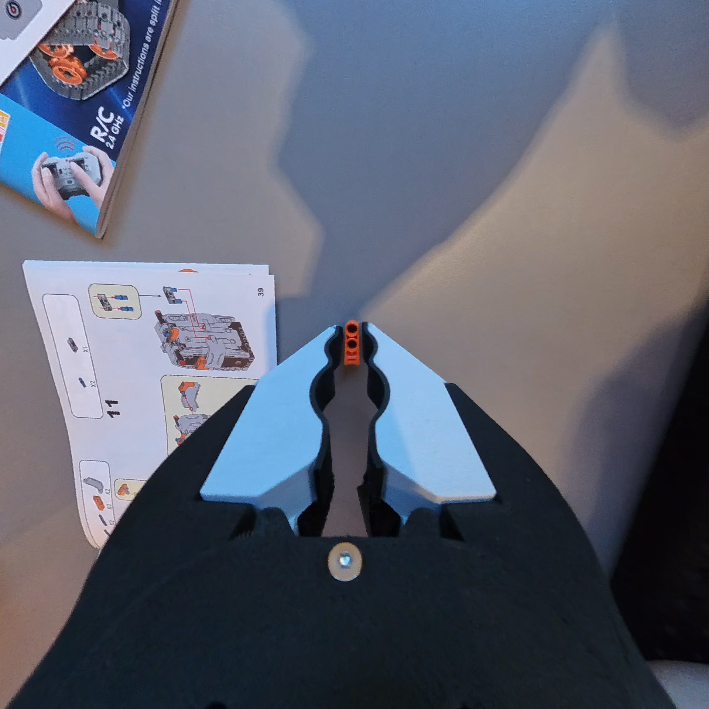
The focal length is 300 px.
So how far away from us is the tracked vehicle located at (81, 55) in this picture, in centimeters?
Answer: 12.4 cm
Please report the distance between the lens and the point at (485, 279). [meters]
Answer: 0.149 m
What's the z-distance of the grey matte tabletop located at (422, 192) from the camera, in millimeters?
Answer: 139 mm
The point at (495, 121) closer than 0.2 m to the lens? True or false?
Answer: True
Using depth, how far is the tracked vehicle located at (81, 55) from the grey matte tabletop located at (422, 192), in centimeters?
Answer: 15.4 cm
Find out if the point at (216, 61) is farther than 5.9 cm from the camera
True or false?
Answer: True
